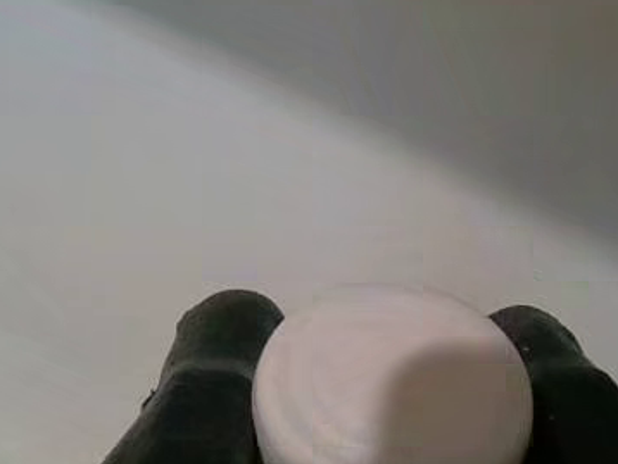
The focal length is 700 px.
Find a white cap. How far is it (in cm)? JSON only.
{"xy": [394, 394], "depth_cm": 6.7}
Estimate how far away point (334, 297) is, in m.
0.08
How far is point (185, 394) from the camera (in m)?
0.07
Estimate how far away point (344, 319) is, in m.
0.08
